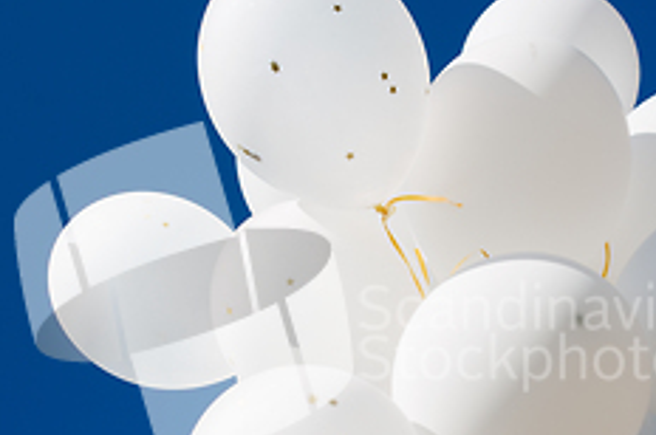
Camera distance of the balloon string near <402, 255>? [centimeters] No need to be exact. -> 126 centimeters from the camera.
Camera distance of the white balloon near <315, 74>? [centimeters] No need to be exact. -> 113 centimeters from the camera.
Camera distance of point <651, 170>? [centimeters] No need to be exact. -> 135 centimeters from the camera.
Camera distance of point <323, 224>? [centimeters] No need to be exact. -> 127 centimeters from the camera.
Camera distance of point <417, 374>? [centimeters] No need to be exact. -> 107 centimeters from the camera.
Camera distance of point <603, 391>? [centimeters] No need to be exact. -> 103 centimeters from the camera.
